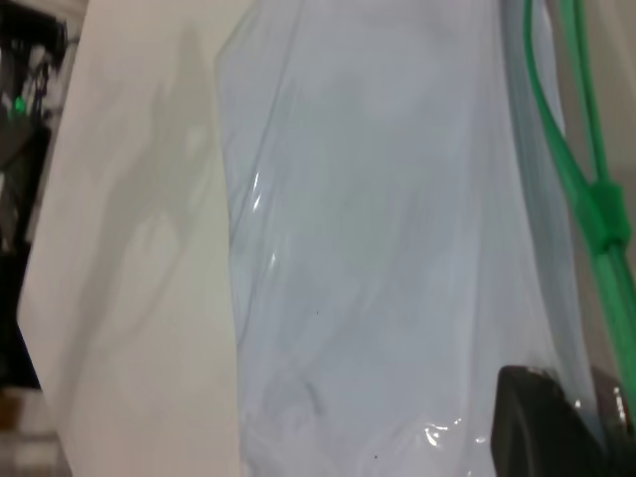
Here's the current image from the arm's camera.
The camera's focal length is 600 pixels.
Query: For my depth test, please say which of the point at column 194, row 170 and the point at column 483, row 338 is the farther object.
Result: The point at column 194, row 170.
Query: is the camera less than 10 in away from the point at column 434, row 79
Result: Yes.
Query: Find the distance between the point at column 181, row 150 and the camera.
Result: 15.8 in.
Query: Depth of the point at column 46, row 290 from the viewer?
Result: 25.1 in.
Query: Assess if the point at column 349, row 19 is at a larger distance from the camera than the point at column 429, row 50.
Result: Yes.
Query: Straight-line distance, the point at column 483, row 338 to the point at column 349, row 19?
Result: 6.5 in.
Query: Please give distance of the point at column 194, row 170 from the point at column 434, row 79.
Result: 8.3 in.
